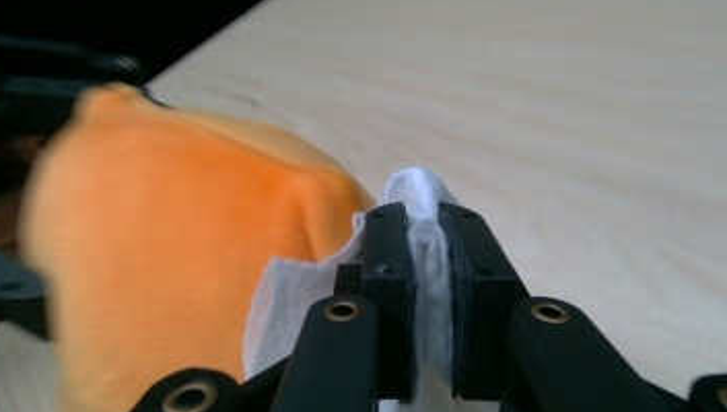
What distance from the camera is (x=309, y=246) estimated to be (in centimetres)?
11.0

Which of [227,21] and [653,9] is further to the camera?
[227,21]

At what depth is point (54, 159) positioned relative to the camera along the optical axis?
0.137 meters

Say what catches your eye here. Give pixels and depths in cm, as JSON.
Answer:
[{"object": "plush toy", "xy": [176, 268], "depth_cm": 12.7}, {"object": "white wipe", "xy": [431, 258], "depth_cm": 8.9}]

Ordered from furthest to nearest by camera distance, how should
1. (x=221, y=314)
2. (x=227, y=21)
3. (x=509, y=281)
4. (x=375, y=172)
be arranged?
(x=227, y=21) → (x=375, y=172) → (x=221, y=314) → (x=509, y=281)

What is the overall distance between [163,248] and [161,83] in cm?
43.5

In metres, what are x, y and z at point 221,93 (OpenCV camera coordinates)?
(-0.136, -0.108, 0.431)

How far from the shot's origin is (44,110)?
162mm

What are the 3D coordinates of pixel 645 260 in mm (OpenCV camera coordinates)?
(119, 23, 185)

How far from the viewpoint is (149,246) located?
130 mm

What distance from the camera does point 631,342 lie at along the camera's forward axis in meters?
0.166

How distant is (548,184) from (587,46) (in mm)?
130

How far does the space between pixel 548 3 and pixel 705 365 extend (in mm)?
295

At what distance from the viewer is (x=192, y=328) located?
10.2 cm

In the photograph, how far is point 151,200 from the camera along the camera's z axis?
5.26 inches

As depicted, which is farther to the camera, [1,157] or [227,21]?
[227,21]

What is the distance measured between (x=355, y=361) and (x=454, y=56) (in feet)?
1.058

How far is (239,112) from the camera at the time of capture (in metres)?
0.393
